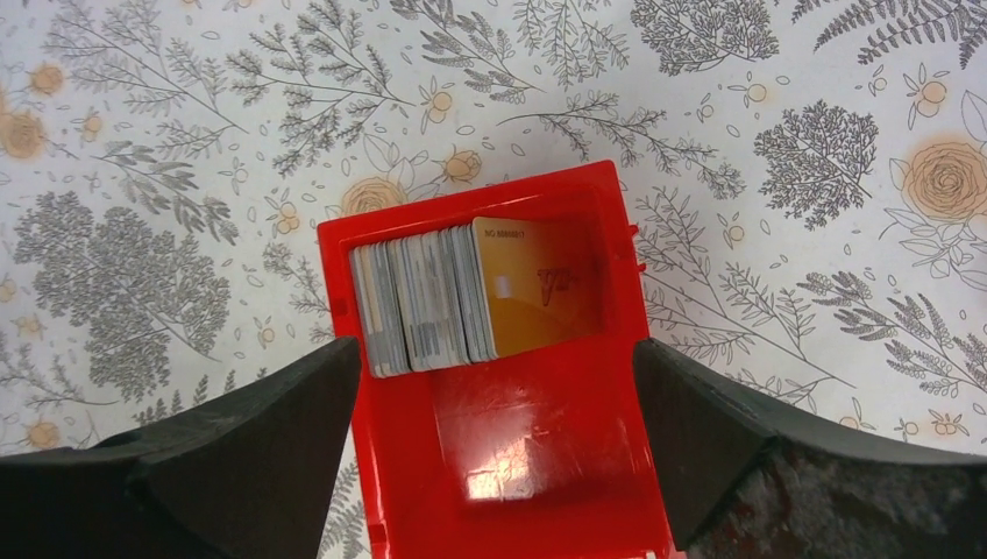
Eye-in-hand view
Relative to the gripper, the gold credit card at <539, 273> is on the right.
The red plastic bin at <502, 443> is the target; the vertical direction the gold credit card at <539, 273> needs to travel in the image is down.
